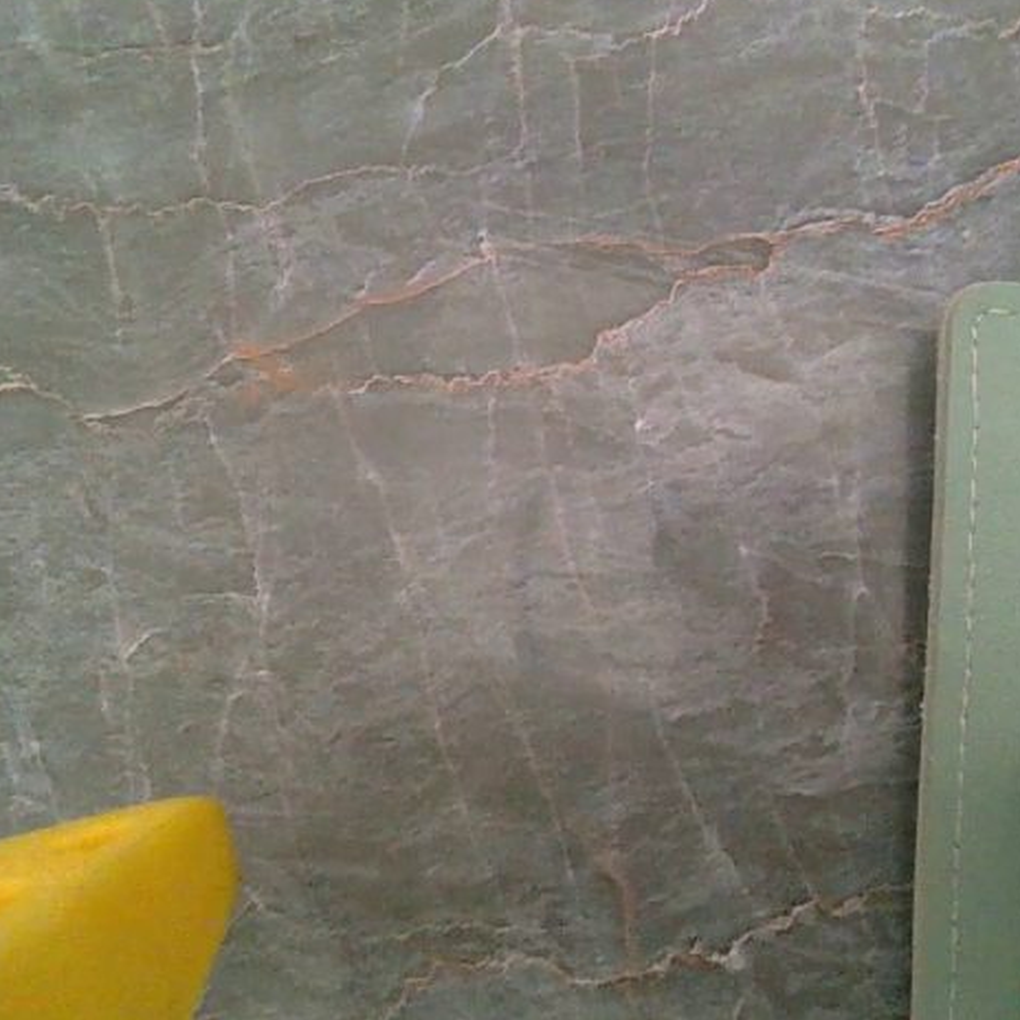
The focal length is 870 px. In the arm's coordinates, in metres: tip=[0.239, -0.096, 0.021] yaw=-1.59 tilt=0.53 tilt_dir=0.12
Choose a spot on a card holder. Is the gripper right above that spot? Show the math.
Card holder: pixel (981, 673)
Spot straight below the gripper: (657, 786)
Gap right in the picture ~ 0.040 m
Gap up in the picture ~ 0.014 m
Picture right, in the arm's axes = (cos(yaw), sin(yaw)) = (cos(-1.59), sin(-1.59)) = (-0.019, -1.000)
Picture up, in the arm's axes = (-sin(yaw), cos(yaw)) = (1.000, -0.019)
Move = gap right * picture right + gap up * picture up = 0.040 * (-0.019, -1.000) + 0.014 * (1.000, -0.019) = (0.013, -0.040) m
Goal = tip + move = (0.239, -0.096) + (0.013, -0.040) = (0.252, -0.136) m
Distance to move = sqrt(0.013**2 + (-0.040)**2) = 0.042 m
Lined up (within 0.02 m)? 0.042 >= 0.02, so no
